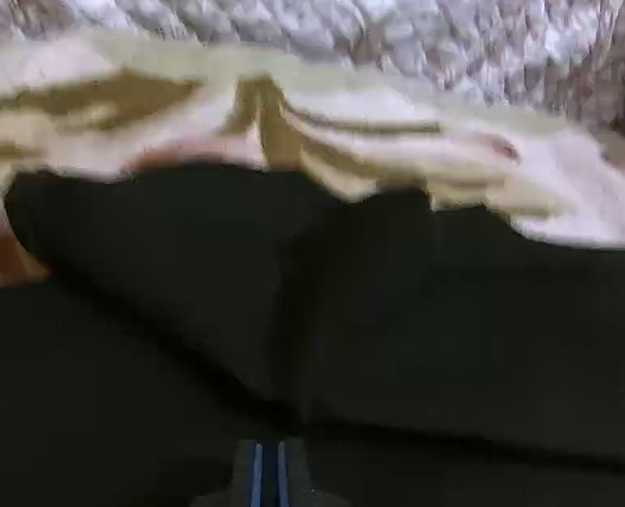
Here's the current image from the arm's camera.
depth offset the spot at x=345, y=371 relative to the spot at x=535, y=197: -18.9 centimeters
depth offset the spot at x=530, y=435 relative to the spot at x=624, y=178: -27.6 centimeters
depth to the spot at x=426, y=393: 14.0 centimeters
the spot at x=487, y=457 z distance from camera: 13.3 centimeters
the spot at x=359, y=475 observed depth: 12.4 centimeters
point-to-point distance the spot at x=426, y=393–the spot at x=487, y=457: 2.8 centimeters
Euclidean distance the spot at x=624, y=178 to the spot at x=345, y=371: 41.9 centimeters
